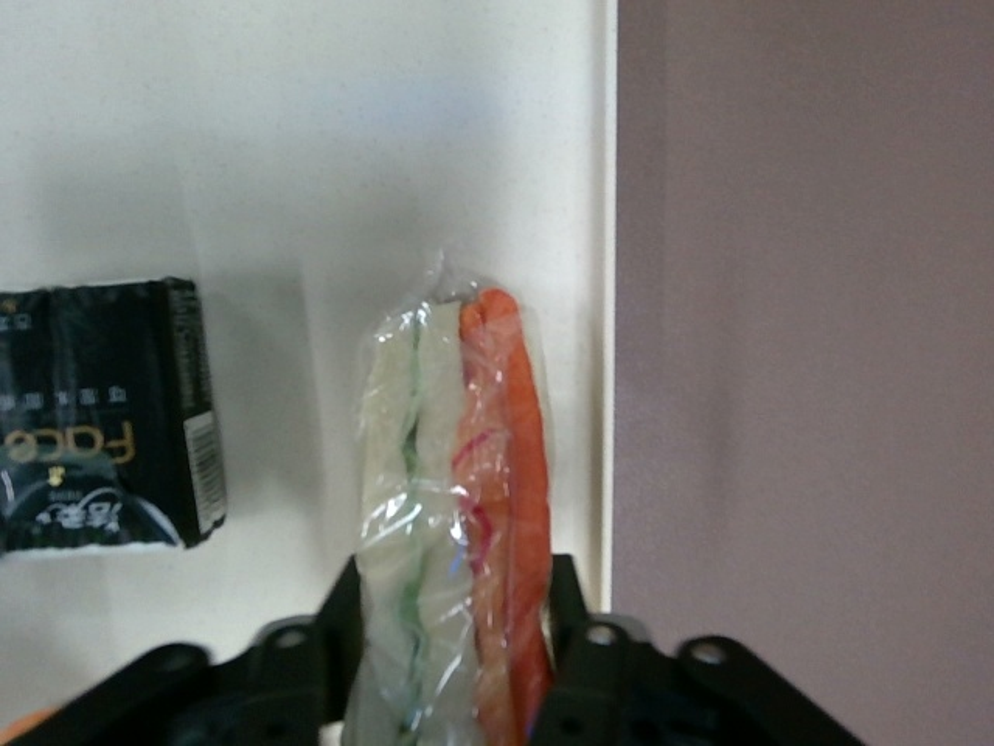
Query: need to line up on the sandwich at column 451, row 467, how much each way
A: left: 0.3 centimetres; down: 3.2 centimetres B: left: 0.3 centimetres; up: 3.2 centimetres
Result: B
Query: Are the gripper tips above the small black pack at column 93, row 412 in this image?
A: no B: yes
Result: A
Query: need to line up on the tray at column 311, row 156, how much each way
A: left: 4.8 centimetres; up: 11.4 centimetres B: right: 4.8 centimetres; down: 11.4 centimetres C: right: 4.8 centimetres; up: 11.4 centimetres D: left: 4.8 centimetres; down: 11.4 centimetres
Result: A
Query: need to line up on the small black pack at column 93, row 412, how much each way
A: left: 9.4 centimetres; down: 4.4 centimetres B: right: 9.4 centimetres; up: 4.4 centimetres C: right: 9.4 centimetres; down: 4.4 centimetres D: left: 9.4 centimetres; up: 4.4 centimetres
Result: D
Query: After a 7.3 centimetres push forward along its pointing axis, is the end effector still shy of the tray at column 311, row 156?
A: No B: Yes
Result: A
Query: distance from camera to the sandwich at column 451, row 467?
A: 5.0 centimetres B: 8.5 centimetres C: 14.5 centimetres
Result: C
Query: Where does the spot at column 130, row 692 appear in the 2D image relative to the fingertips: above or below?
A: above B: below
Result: B
